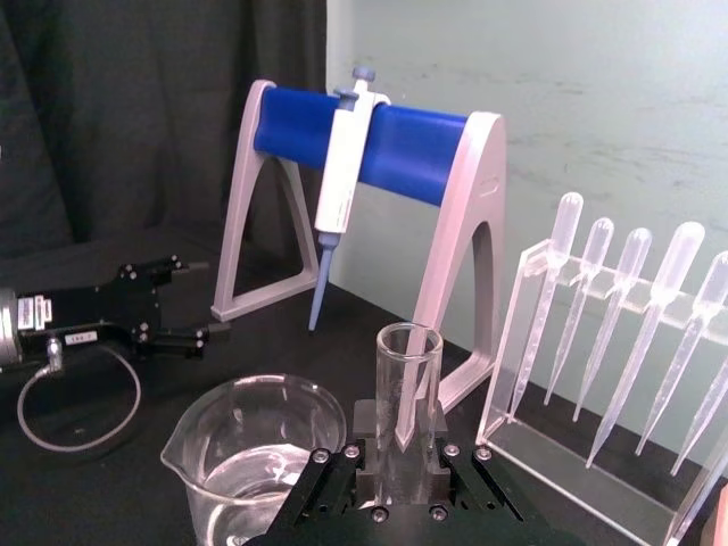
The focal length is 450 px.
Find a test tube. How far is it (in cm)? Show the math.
Position in the image: (405, 463)
Edge pixels: (376, 413), (435, 414)
Apparent span = √((435 - 376)² + (414 - 413)²) = 59 px
True span ≈ 1.8 cm
Distance from the camera = focal length × true span / apparent span = 450 × 1.8 / 59 = 13.7 cm
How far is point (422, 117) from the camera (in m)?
0.353
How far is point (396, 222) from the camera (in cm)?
93.9
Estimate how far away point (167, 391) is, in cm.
43.9
